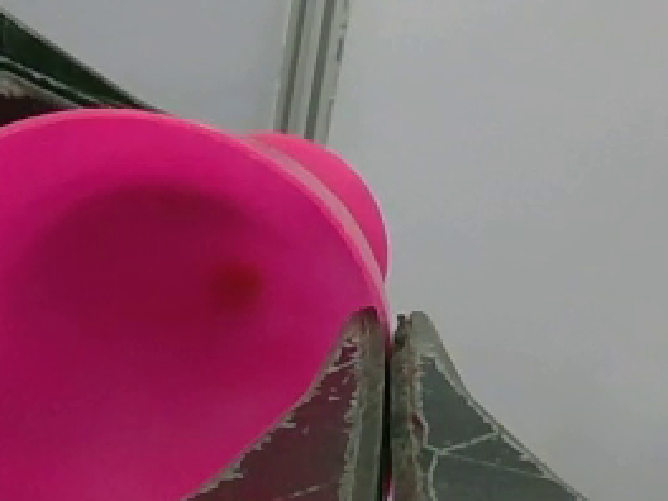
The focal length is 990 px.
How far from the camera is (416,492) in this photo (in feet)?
0.269

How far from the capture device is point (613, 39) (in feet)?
1.794

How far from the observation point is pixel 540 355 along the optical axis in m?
0.607

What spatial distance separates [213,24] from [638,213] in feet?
1.152

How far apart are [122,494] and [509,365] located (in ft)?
1.596

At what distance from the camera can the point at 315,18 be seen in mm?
755

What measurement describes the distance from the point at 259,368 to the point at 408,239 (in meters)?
0.536

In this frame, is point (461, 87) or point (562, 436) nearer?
point (562, 436)

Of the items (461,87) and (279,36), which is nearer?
(461,87)

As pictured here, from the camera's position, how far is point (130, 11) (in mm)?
686

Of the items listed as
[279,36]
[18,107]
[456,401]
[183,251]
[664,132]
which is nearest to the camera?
[456,401]

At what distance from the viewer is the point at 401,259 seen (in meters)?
0.716

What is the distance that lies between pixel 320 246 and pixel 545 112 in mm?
457

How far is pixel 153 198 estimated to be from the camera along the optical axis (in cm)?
16.0

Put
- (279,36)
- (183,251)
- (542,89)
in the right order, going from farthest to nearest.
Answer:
(279,36), (542,89), (183,251)

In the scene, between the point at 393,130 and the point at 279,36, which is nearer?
the point at 393,130

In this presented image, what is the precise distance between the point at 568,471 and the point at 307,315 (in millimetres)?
462

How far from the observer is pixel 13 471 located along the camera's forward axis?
0.161m

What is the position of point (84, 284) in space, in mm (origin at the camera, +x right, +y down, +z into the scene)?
(-41, 6, 166)

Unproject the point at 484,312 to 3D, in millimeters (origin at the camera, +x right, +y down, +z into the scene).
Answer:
(100, 40, 646)

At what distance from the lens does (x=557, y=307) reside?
0.593 meters

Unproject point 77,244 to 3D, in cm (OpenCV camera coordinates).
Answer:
(-4.1, -0.1, 16.2)

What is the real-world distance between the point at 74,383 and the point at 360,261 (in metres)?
0.059
